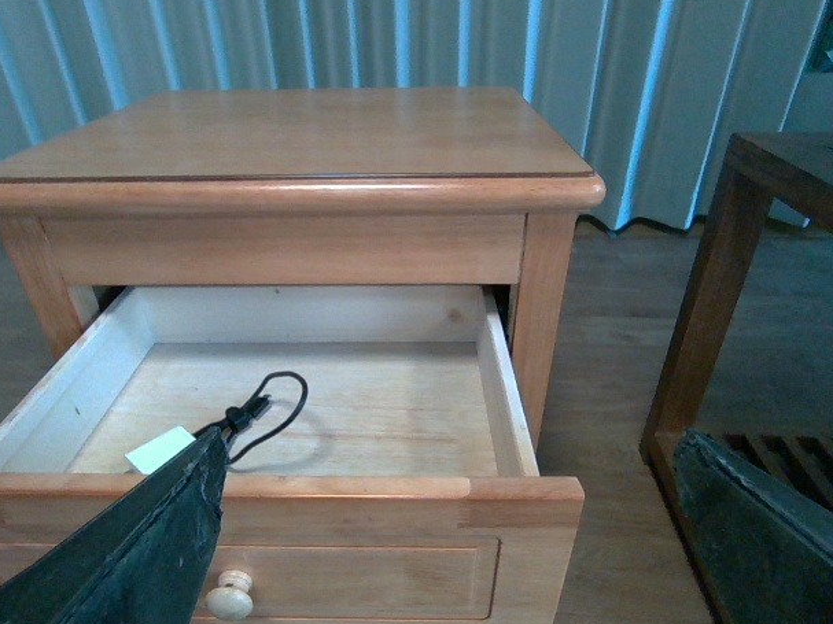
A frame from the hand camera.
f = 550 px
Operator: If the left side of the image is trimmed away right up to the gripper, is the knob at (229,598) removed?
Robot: yes
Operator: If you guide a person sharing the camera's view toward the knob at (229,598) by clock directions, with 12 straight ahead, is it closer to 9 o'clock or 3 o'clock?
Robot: 9 o'clock
